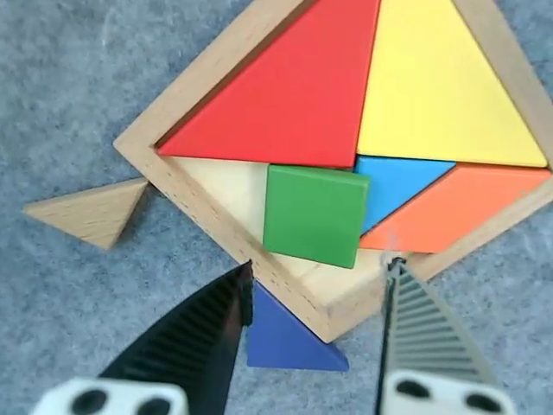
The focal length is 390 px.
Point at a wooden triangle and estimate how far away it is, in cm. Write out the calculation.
Pixel: (96, 212)
Edge pixels: (84, 190), (97, 246)
Span in pixels = √((97 - 84)² + (246 - 190)²) = 57 px
Real span ≈ 2.2 cm
Depth = focal length × real span / span in pixels = 390 × 2.2 / 57 = 15.1 cm
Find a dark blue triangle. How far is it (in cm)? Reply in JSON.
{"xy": [289, 332], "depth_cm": 16.8}
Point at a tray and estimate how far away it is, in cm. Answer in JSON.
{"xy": [186, 193], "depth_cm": 14.0}
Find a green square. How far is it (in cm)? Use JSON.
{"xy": [315, 215], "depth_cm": 14.0}
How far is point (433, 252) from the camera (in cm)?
15.1
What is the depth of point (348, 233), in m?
0.141
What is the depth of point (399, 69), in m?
0.123
